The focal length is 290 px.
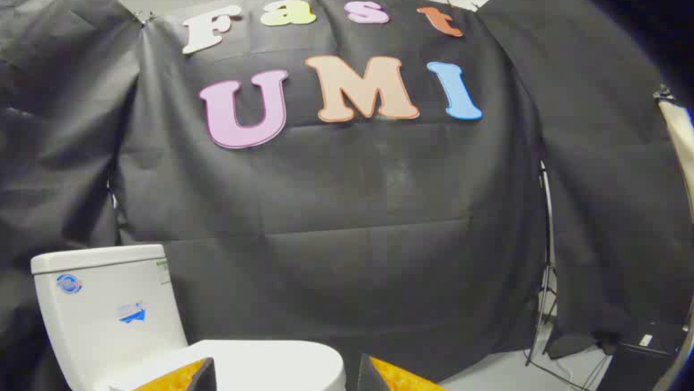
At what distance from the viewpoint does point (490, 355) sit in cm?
96.8

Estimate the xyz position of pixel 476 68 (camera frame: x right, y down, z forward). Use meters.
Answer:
(0.572, -0.644, 1.065)

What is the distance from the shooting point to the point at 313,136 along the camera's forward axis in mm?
950

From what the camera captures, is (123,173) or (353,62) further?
(353,62)

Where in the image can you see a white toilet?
(267, 380)

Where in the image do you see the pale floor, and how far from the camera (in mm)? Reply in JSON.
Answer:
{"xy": [484, 381], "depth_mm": 769}

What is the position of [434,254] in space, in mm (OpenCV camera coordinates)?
(293, 211, 929)

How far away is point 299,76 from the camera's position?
0.989 m

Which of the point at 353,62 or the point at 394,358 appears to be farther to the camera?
the point at 353,62

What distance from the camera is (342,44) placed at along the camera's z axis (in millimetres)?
1031

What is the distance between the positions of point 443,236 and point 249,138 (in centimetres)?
73.6

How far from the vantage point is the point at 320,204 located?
91.1cm

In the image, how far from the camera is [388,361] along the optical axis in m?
0.842

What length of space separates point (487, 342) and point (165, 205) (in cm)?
131.7

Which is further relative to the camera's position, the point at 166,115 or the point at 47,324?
the point at 166,115

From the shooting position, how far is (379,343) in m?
0.850

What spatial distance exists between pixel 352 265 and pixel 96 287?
0.712 metres

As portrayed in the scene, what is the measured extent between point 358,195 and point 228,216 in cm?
41.6

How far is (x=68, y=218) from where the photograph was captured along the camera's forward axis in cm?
55.7
